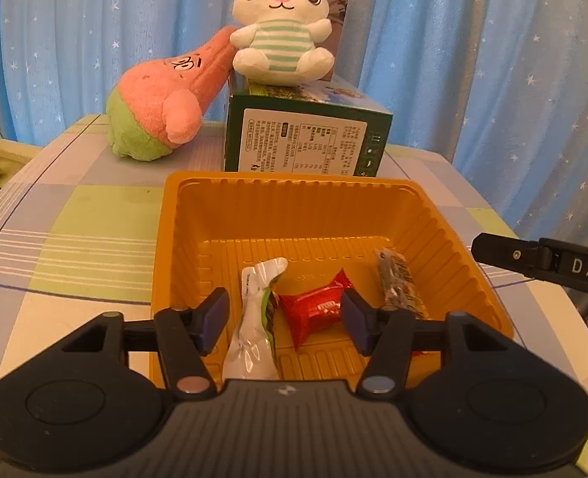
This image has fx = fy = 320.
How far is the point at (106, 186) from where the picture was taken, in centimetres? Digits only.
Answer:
34.9
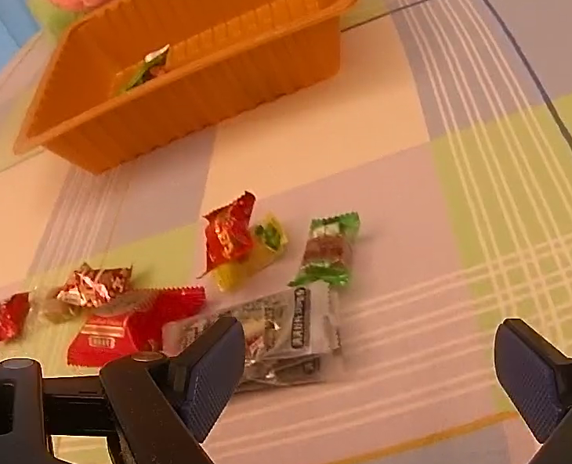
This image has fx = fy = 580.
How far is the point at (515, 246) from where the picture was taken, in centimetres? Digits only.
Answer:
25.1
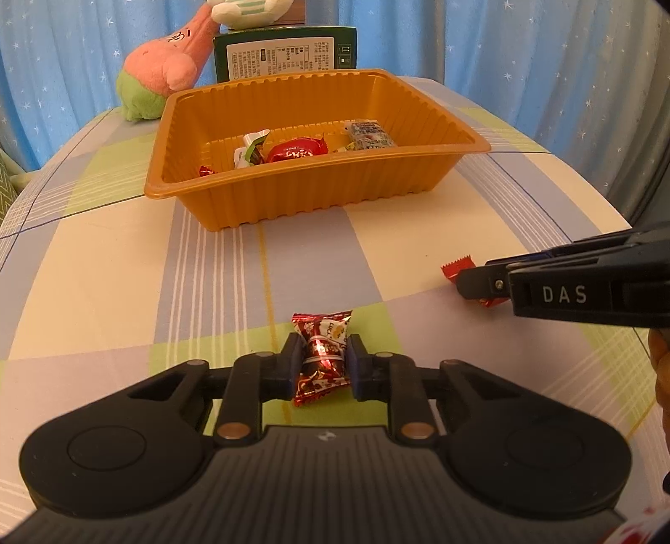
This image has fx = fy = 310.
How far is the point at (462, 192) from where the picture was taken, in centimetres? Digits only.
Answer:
28.9
